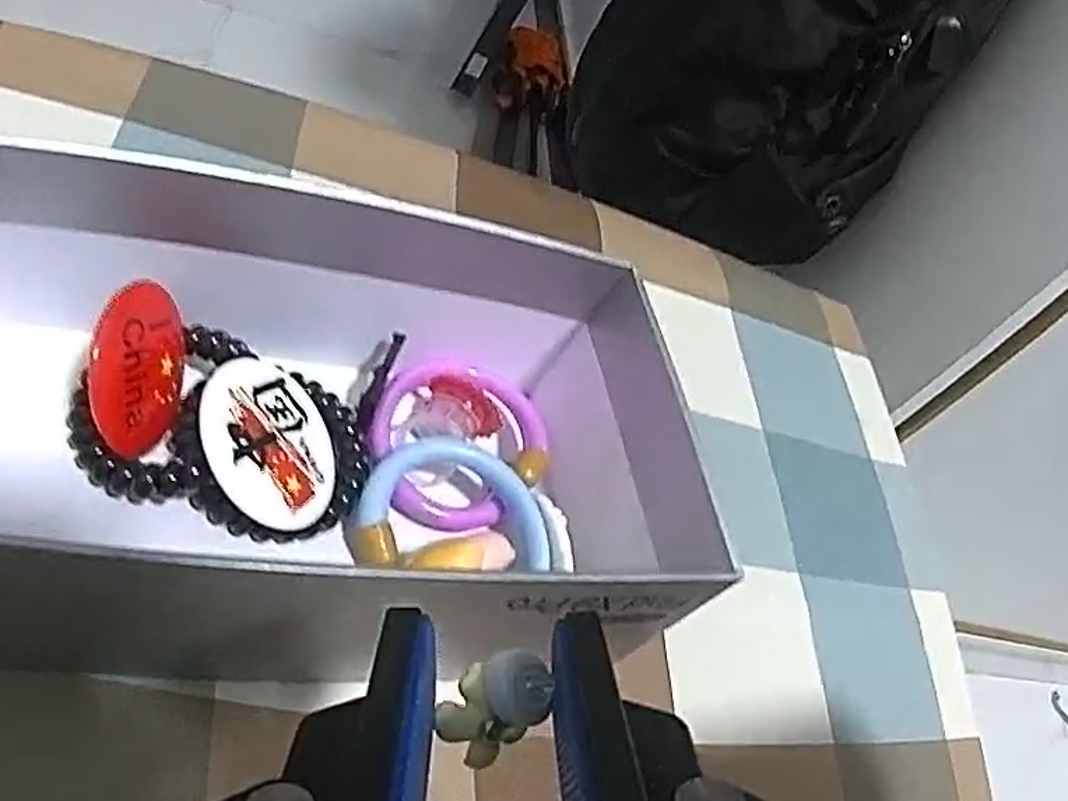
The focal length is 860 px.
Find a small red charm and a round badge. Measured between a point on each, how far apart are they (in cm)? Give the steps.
Small red charm: pixel (134, 376), depth ≈ 18.4 cm
Round badge: pixel (266, 445), depth ≈ 19.3 cm
Gap in the image plane ≈ 3.3 cm
Depth gap = 19.3 - 18.4 = 0.9 cm
Distance = √(gap in the image plane² + depth gap²) = √(3.3² + 0.9²) = 3.4 cm
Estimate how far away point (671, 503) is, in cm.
20.3
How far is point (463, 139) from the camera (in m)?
1.078
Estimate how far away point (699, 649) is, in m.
0.246
